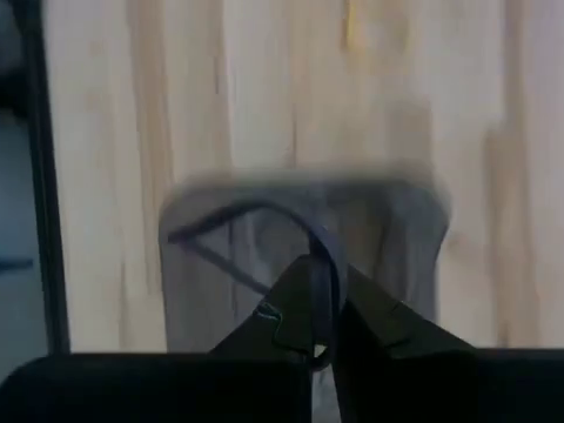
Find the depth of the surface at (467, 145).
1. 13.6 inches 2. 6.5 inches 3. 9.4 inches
3. 9.4 inches
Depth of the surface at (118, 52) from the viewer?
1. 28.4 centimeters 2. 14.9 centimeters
1. 28.4 centimeters
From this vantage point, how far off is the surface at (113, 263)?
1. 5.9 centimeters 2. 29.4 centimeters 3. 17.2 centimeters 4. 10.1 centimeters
2. 29.4 centimeters
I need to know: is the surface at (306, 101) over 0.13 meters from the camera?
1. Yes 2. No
1. Yes
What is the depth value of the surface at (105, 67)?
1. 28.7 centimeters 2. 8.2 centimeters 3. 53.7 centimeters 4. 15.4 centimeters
1. 28.7 centimeters
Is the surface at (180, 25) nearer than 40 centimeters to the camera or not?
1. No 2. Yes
2. Yes
